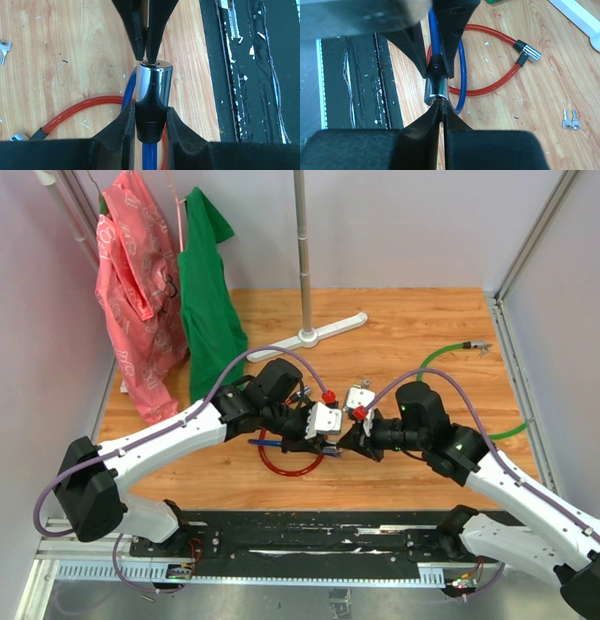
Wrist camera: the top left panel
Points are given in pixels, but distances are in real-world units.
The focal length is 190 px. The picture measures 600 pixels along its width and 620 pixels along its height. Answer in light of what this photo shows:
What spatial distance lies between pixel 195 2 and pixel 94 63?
19.2 cm

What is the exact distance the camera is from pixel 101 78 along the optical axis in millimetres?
304

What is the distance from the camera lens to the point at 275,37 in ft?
0.944

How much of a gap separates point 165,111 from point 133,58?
0.619 feet

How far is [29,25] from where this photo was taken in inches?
12.47

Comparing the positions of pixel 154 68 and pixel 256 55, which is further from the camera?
pixel 256 55

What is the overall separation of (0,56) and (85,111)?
173 millimetres

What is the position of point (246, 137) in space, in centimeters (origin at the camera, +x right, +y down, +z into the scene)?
(15.1, 8.2, 28.7)

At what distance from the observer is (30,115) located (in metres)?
0.309

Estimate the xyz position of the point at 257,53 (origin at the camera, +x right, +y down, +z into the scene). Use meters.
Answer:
(0.170, -0.050, 0.290)

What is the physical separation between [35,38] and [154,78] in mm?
286

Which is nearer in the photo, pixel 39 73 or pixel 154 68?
pixel 154 68

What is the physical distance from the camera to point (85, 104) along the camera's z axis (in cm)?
29.6

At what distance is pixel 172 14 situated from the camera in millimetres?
302

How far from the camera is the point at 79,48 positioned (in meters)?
0.309

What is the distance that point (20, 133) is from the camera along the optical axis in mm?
297

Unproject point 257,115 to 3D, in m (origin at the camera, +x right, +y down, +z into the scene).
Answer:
(0.169, 0.047, 0.287)

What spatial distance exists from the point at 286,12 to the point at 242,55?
97mm

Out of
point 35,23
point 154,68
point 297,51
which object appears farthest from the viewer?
point 35,23

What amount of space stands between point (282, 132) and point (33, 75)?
0.408m

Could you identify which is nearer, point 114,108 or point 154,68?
point 154,68

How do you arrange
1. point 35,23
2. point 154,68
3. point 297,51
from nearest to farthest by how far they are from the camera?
point 154,68, point 297,51, point 35,23

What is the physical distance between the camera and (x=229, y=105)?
0.968ft
